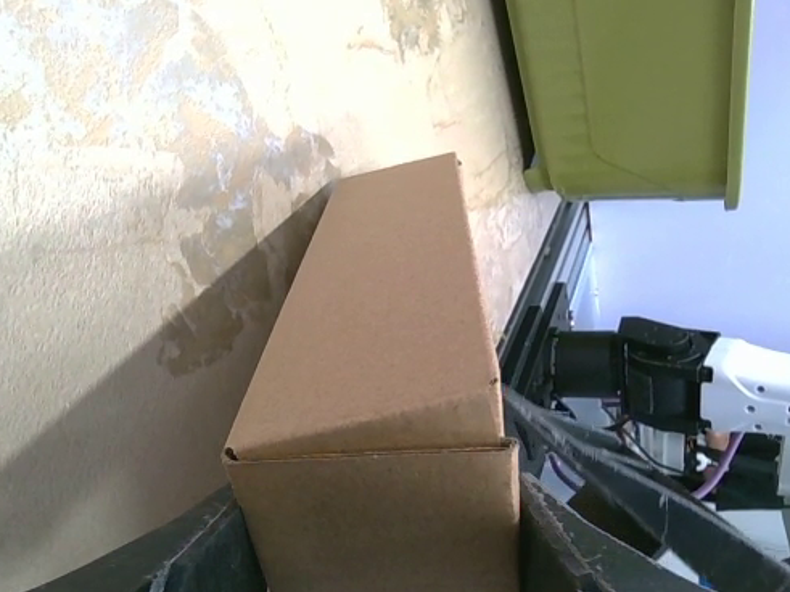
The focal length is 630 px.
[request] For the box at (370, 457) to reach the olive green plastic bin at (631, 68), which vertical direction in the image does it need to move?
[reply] Up
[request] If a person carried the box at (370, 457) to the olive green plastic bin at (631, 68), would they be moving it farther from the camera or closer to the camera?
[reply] Farther
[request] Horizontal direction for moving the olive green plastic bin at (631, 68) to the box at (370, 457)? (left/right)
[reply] Left
